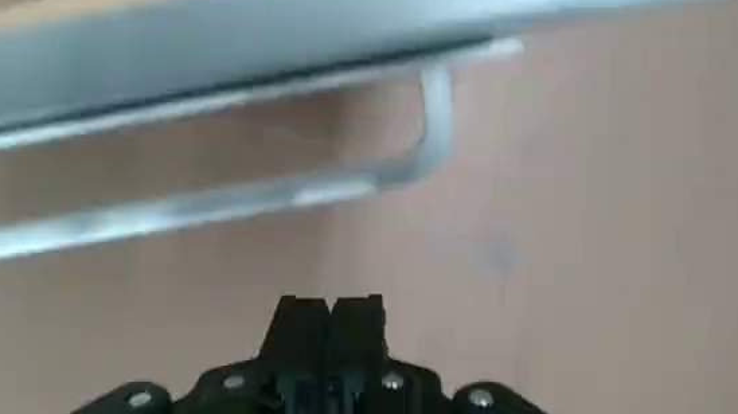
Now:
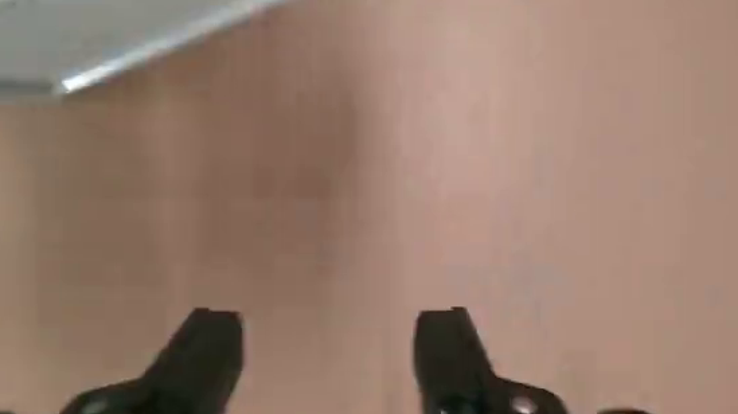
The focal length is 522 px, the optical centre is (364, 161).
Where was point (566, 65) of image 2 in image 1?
[583, 48]
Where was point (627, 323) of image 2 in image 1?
[585, 318]
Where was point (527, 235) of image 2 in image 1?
[507, 212]
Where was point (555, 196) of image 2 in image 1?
[543, 179]
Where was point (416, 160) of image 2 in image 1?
[412, 113]
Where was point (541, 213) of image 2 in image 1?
[525, 192]
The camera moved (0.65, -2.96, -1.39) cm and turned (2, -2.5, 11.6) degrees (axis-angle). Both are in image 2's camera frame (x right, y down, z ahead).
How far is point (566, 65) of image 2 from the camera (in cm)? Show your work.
Same point in image 1: (583, 48)
Lens distortion: small
Corrected for the turn = (583, 48) rotated by (-2, 2.5, -11.6) degrees = (582, 21)
Disparity in y = 21 - 65 = -44 px
Pixels from centre = 21 - 161 = -140 px
Depth = (focal length * move down - pixels from centre * move ahead) / disparity = (522 * (-2.96) - (-140) * (-1.39)) / (-44) = (-1545.12 - 194.6) / (-44) = -1739.72 / (-44) = 39.5 cm
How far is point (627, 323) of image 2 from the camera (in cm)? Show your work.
Same point in image 1: (585, 318)
Lens distortion: small
Corrected for the turn = (585, 318) rotated by (-2, 2.5, -11.6) degrees = (645, 290)
Disparity in y = 290 - 323 = -33 px
Pixels from centre = 290 - 161 = 129 px
Depth = (focal length * move down - pixels from centre * move ahead) / disparity = (522 * (-2.96) - 129 * (-1.39)) / (-33) = (-1545.12 - (-179.31)) / (-33) = -1365.81 / (-33) = 41.4 cm
